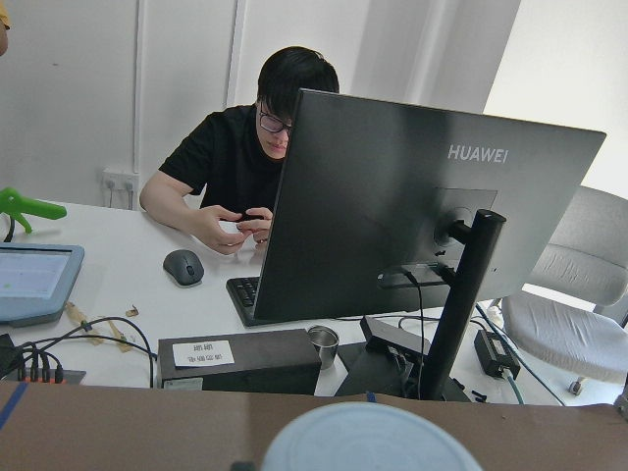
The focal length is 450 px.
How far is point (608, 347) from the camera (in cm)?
156.8
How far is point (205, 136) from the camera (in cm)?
123.8
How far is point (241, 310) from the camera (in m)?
0.840
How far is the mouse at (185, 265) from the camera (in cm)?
92.9
